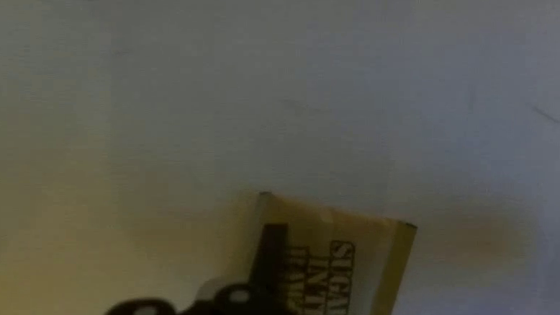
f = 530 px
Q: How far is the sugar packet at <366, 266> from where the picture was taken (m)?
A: Approximately 0.167 m
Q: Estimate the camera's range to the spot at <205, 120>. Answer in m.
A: Approximately 0.162 m
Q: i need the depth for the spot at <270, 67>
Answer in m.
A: Approximately 0.155 m
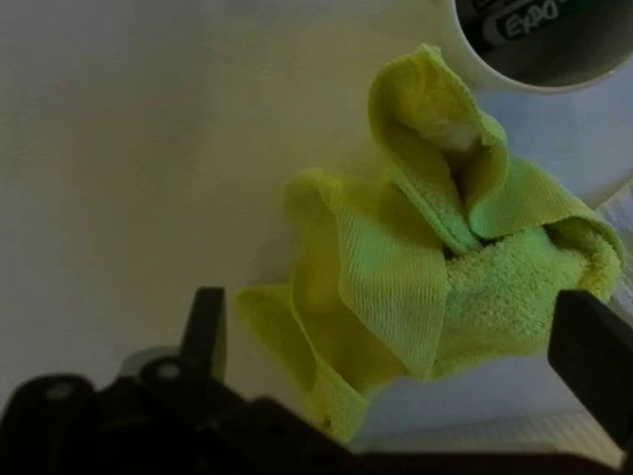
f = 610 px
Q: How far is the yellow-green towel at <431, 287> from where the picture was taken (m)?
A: Approximately 0.272 m
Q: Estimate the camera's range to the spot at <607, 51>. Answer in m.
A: Approximately 0.259 m
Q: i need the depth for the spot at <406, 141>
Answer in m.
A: Approximately 0.263 m
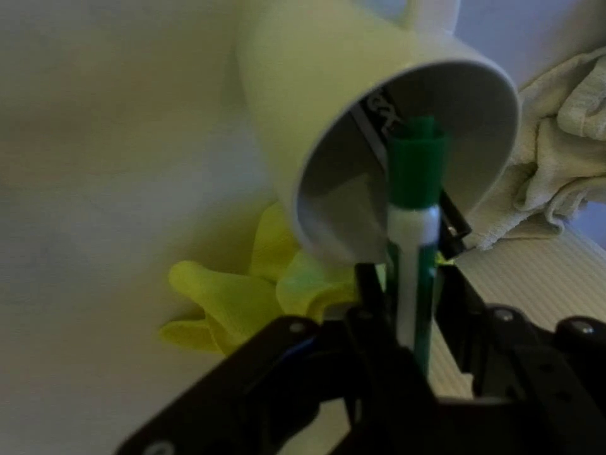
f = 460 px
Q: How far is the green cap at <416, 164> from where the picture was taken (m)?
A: Approximately 0.130 m
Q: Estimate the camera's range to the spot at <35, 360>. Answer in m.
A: Approximately 0.309 m
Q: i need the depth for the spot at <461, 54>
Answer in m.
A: Approximately 0.124 m
